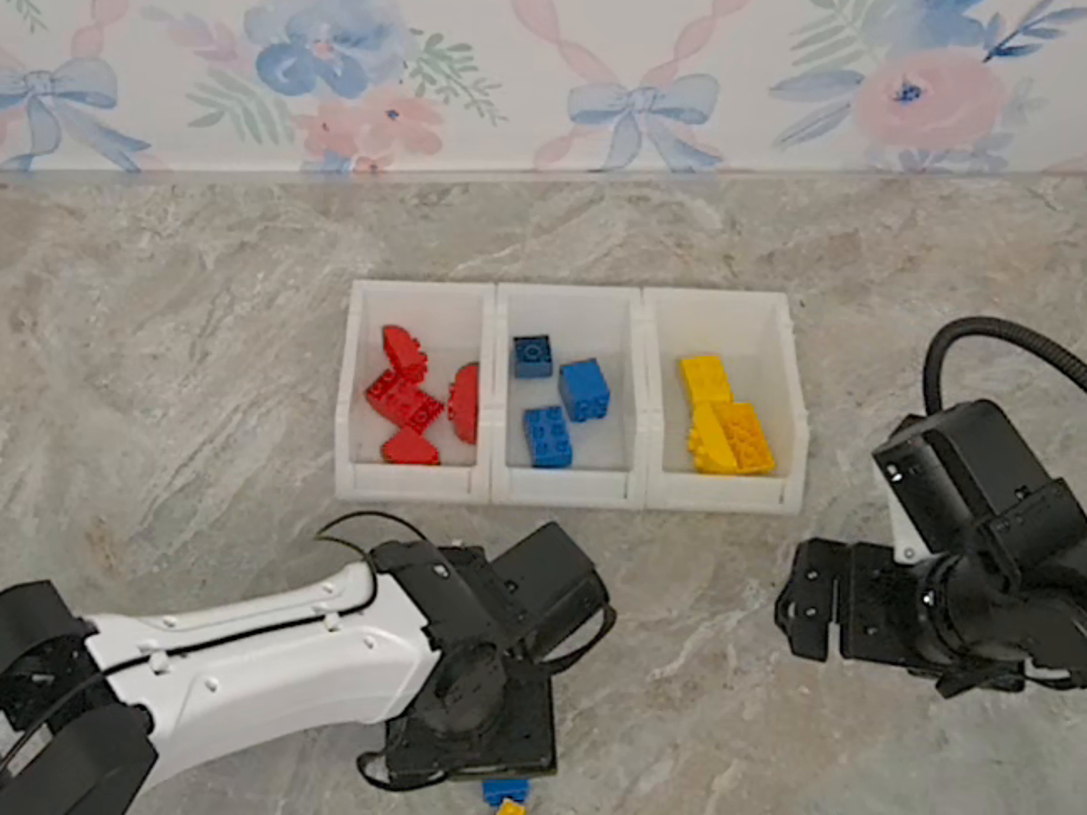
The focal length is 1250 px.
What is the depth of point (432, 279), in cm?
115.6
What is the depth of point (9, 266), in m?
1.167
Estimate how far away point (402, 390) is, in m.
1.053
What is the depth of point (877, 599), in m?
0.700
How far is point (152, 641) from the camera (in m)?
0.504
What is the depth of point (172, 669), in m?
0.497
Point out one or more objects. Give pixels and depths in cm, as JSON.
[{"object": "long red lego brick", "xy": [400, 392], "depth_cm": 105.1}, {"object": "red curved lego brick", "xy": [407, 367], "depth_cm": 106.9}, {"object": "yellow curved lego brick", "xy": [753, 456], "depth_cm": 101.1}, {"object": "small red lego brick", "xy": [412, 447], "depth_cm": 103.5}, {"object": "yellow lego brick", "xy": [709, 383], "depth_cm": 106.0}, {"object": "blue lego brick", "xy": [585, 383], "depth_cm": 105.2}]
